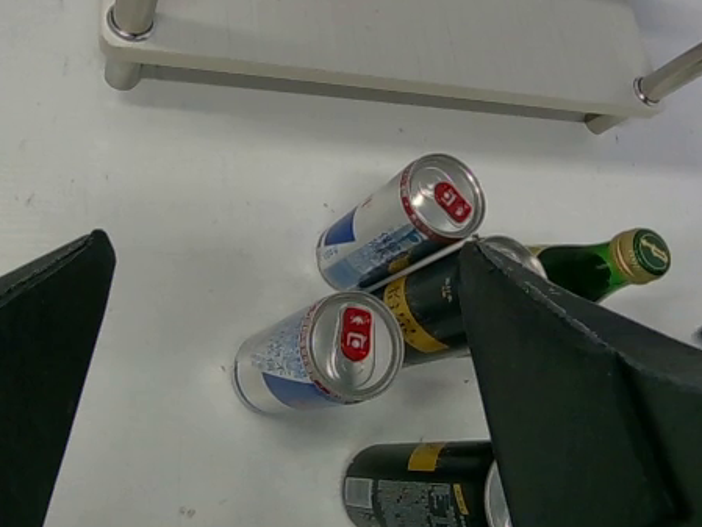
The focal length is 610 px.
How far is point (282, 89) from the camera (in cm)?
49.2
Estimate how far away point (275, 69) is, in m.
0.423
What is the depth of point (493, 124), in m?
0.565
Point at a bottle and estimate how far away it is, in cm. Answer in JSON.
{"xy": [596, 269], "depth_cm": 33.4}
